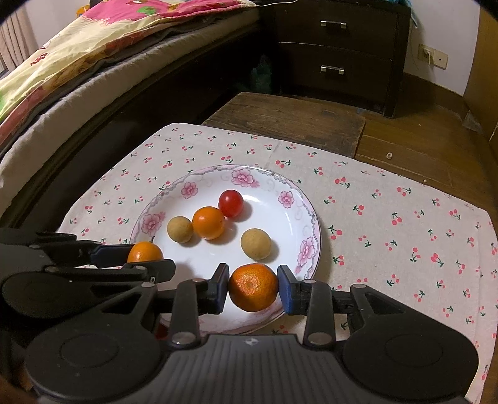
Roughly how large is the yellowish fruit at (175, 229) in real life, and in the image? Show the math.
Physical span ≈ 2.7 cm
Endpoints: (166, 229), (193, 229)
Span in the image = 193 - 166 = 27 px
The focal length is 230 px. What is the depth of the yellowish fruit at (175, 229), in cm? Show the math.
Depth = focal length * physical span / span in the image = 230 * 2.7 / 27 = 23.0 cm
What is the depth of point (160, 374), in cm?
4.1
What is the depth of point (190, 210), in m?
0.258
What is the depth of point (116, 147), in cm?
37.7
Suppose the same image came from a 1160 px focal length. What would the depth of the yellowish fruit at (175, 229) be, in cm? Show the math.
Depth = focal length * physical span / span in the image = 1160 * 2.7 / 27 = 116.0 cm
